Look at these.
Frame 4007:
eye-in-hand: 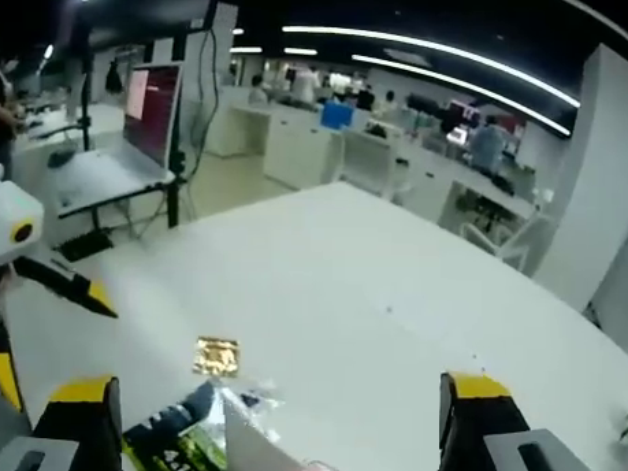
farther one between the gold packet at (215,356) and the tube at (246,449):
gold packet
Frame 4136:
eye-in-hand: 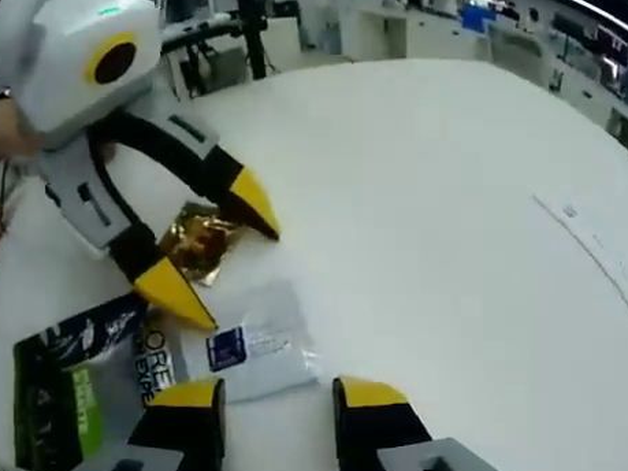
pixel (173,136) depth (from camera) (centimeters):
14.6
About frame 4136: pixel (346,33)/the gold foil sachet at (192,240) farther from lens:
pixel (346,33)
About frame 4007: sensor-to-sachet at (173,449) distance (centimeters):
22.9
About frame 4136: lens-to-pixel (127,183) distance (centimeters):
26.1
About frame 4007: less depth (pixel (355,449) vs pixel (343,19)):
pixel (355,449)
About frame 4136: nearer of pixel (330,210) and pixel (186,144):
pixel (186,144)
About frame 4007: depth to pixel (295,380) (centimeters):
36.7
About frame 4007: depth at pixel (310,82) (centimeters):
415.1
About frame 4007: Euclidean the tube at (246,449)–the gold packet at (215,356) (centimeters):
25.1
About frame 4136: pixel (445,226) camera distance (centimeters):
19.2
